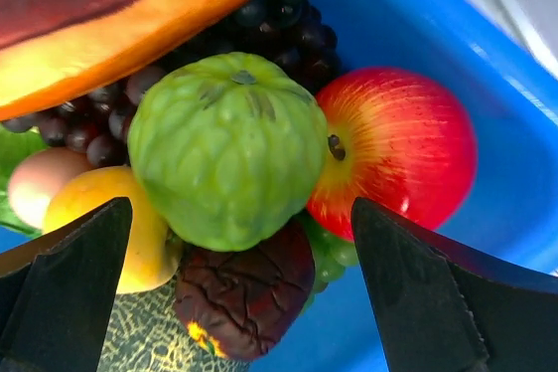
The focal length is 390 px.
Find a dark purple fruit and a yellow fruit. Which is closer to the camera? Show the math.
Dark purple fruit: pixel (54, 128), depth ~ 21.8 cm
Yellow fruit: pixel (153, 255), depth ~ 16.8 cm
Comparison: 16.8 < 21.8
Closer to the camera: yellow fruit
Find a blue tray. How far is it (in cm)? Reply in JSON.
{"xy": [393, 14], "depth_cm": 15.4}
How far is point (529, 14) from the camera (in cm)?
25.6
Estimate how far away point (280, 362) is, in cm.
21.2
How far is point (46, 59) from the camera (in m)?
0.154
